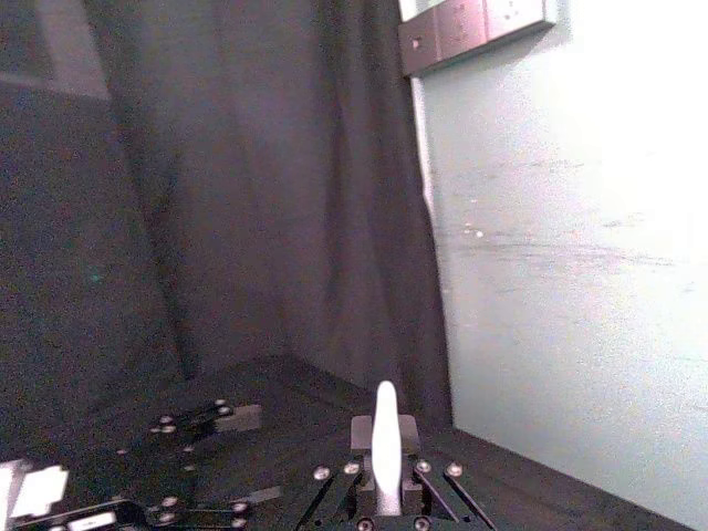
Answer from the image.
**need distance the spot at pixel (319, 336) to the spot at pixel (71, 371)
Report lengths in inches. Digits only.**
15.9

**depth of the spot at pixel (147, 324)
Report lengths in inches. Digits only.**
27.4

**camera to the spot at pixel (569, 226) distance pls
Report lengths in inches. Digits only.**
25.5

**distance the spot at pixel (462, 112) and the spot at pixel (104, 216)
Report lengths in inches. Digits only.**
23.5

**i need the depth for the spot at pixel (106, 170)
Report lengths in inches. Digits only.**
24.7

